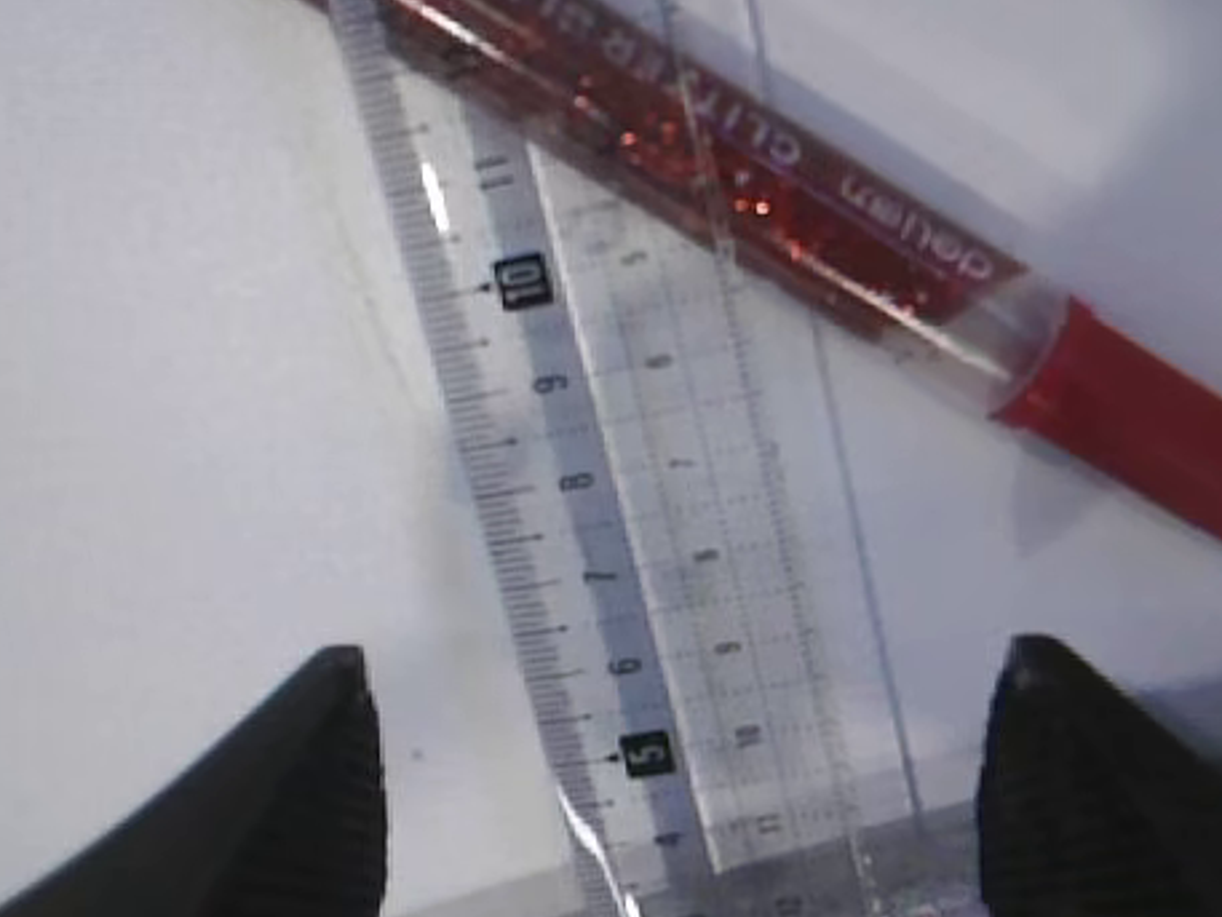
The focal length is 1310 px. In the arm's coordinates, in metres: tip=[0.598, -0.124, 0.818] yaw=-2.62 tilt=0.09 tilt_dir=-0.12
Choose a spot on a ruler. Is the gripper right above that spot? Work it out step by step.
Ruler: at (592, 346)
Where the gripper would land: (682, 625)
Error right in the picture ≈ -0.009 m
Error up in the picture ≈ 0.028 m
Picture right, in the arm's axes = (cos(yaw), sin(yaw)) = (cos(-2.62), sin(-2.62)) = (-0.867, -0.498)
Picture up, in the arm's axes = (-sin(yaw), cos(yaw)) = (0.498, -0.867)
Move = error right × picture right + error up × picture up = -0.009 × (-0.867, -0.498) + 0.028 × (0.498, -0.867) = (0.022, -0.020) m
New position = tip + move = (0.598, -0.124) + (0.022, -0.020) = (0.620, -0.144) m
Length of the move = √(0.022² + (-0.020)²) = 0.030 m
Lined up (within 0.02 m)? 0.030 ≥ 0.02, so no
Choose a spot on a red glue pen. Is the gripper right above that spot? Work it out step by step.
Red glue pen: at (688, 145)
Where the gripper would land: (682, 625)
Error right in the picture ≈ 0.000 m
Error up in the picture ≈ 0.046 m
Picture right, in the arm's axes = (cos(yaw), sin(yaw)) = (cos(-2.62), sin(-2.62)) = (-0.867, -0.498)
Picture up, in the arm's axes = (-sin(yaw), cos(yaw)) = (0.498, -0.867)
Move = error right × picture right + error up × picture up = 0.000 × (-0.867, -0.498) + 0.046 × (0.498, -0.867) = (0.023, -0.040) m
New position = tip + move = (0.598, -0.124) + (0.023, -0.040) = (0.621, -0.164) m
Length of the move = √(0.023² + (-0.040)²) = 0.046 m
Lined up (within 0.02 m)? 0.046 ≥ 0.02, so no
